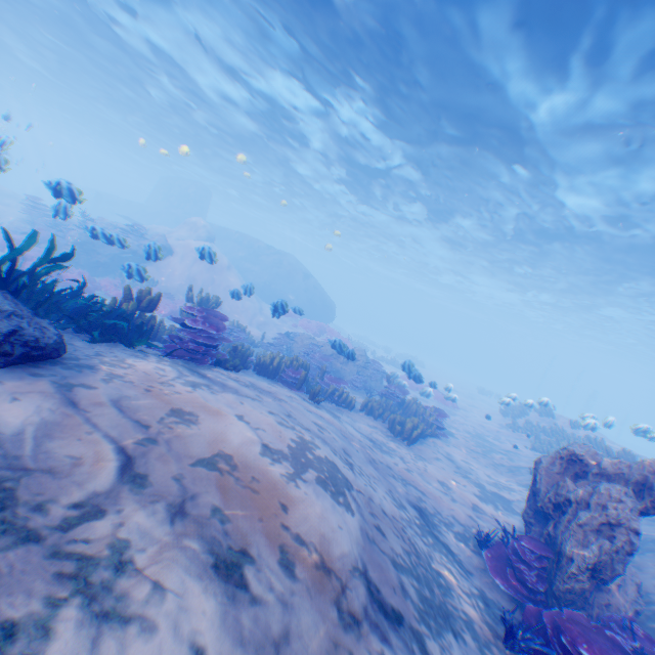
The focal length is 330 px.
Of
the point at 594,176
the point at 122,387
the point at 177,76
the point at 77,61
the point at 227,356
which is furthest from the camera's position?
the point at 77,61

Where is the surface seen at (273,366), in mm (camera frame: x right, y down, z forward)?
(-1688, 1238, 10289)

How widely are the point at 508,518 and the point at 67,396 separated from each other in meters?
9.70

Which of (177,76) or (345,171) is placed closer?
(177,76)

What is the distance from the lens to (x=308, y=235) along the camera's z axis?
5712 centimetres

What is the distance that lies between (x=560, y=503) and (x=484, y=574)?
5.89ft

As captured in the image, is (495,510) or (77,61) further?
(77,61)

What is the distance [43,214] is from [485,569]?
27680 millimetres

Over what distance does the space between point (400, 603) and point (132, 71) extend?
98.4ft

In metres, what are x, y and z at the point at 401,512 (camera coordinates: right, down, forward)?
(1.25, 3.11, 5.52)

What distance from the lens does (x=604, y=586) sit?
539 centimetres

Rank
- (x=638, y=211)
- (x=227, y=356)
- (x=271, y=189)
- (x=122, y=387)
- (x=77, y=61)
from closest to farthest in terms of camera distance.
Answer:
(x=122, y=387), (x=227, y=356), (x=638, y=211), (x=77, y=61), (x=271, y=189)

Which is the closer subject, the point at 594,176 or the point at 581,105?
the point at 581,105

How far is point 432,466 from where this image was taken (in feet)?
32.1

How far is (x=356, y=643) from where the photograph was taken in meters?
2.36

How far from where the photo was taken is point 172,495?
8.14 ft

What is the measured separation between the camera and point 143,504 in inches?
90.6

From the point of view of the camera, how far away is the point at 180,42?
16375 millimetres

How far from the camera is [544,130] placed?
12789 millimetres

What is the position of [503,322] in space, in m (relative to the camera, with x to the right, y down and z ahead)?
(37.08, -0.97, 69.19)

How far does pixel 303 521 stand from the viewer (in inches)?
117

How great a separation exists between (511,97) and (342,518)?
48.7 ft

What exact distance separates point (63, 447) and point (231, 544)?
149cm
